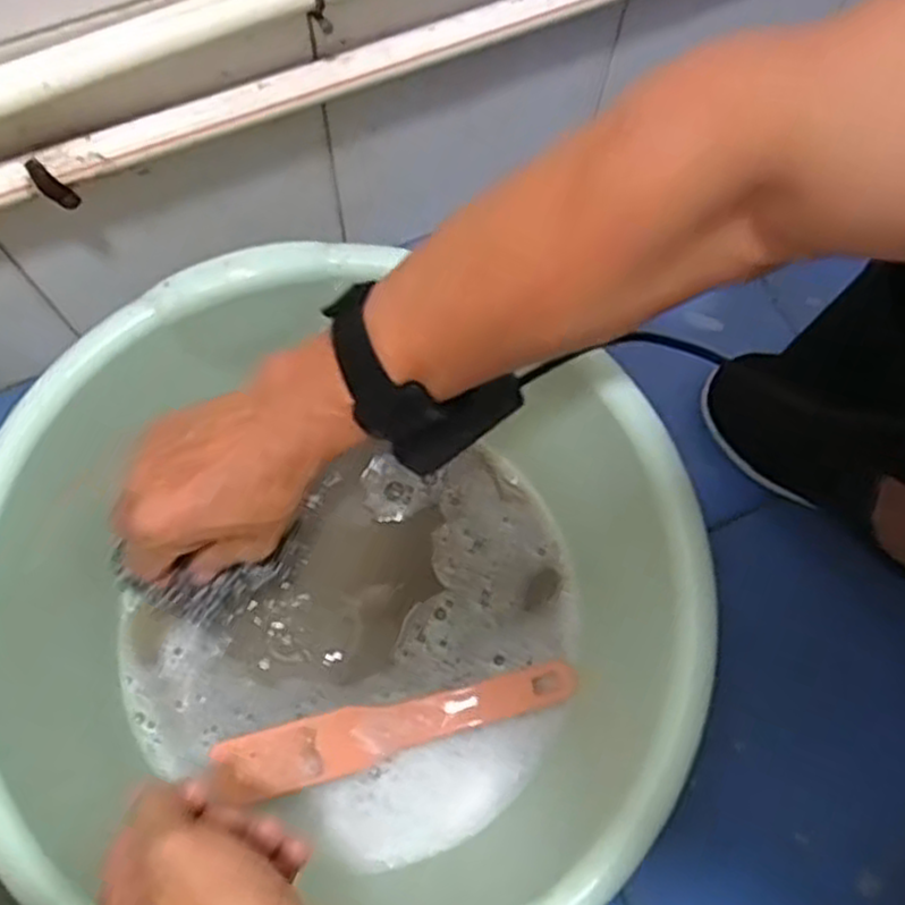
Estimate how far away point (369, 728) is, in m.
0.504
